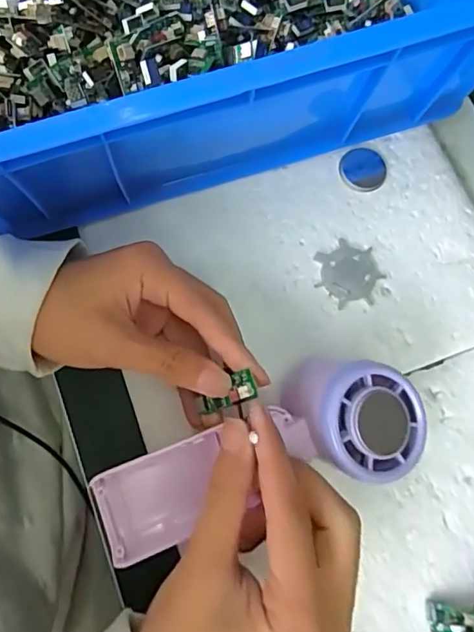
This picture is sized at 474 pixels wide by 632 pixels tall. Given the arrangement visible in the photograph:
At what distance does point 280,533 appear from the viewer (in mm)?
245

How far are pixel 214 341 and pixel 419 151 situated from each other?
19.7 cm

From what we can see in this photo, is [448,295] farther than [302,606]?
Yes

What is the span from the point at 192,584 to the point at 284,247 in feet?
0.619

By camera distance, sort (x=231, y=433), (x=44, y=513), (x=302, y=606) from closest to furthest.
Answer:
(x=302, y=606), (x=231, y=433), (x=44, y=513)

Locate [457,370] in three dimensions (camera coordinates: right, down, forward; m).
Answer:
(0.130, 0.024, 0.347)

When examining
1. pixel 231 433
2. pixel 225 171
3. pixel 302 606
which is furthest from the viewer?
pixel 225 171

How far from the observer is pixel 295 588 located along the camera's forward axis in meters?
0.238

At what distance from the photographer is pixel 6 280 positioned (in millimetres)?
264

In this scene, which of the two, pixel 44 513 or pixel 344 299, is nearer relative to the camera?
pixel 344 299

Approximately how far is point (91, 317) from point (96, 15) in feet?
0.601

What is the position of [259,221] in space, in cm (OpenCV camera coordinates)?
(1.3, -6.7, 33.8)

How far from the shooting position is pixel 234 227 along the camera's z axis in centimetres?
33.6

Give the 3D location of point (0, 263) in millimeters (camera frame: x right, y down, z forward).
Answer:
(-131, -31, 267)

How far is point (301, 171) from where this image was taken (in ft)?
1.127

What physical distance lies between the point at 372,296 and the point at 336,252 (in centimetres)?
3.4

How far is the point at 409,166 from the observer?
1.143ft

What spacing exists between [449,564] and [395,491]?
4.3 centimetres

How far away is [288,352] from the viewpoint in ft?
1.093

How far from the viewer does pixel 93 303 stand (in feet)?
0.867

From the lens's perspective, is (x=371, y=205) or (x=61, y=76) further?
(x=371, y=205)

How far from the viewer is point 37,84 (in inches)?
9.21

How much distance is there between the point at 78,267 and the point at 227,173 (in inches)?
4.75
